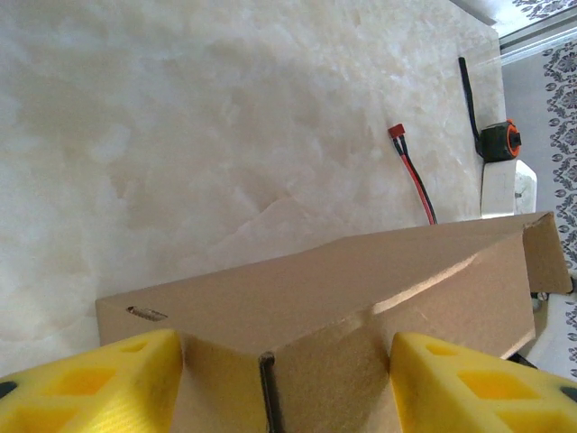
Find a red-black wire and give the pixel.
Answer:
[415,174]

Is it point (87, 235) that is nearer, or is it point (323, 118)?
point (87, 235)

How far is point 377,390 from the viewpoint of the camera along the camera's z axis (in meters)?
0.089

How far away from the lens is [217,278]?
193 millimetres

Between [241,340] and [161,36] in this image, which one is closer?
[241,340]

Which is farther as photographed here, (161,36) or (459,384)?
(161,36)

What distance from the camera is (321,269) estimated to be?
0.164 metres

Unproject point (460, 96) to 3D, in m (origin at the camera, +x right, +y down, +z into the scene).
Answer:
(0.235, -0.162, 0.466)

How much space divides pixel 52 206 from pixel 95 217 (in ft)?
0.066

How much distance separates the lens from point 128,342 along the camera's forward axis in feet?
0.268

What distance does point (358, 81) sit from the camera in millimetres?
332

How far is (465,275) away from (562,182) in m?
0.611

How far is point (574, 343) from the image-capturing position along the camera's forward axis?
579 mm

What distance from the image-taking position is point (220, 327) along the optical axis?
0.095 meters

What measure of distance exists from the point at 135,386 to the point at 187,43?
0.217 metres

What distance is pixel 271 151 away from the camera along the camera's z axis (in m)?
0.263

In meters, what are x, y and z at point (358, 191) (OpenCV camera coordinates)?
(0.069, -0.025, 0.323)

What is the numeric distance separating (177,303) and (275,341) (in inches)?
2.83
